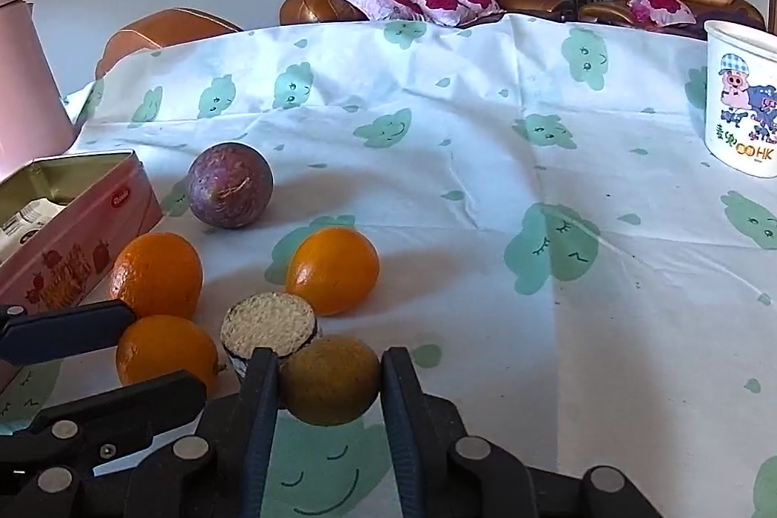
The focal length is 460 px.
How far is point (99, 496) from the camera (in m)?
0.07
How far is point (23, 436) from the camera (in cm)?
8.5
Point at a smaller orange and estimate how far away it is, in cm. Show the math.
Pixel: (334, 263)
Endpoints: (300, 244), (367, 295)
Size in the image = √((367 − 300)² + (295 − 244)²) = 84 px
Actual size ≈ 3.5 cm
Depth = focal length × actual size / size in the image = 460 × 3.5 / 84 = 19.2 cm
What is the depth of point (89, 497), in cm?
6.5
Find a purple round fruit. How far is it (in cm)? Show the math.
Pixel: (228, 180)
Endpoints: (225, 143), (234, 228)
Size in the image = √((234 − 225)² + (228 − 143)²) = 85 px
Actual size ≈ 4.7 cm
Depth = focal length × actual size / size in the image = 460 × 4.7 / 85 = 25.4 cm
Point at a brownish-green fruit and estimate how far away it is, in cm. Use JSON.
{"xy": [330, 380], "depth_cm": 11.0}
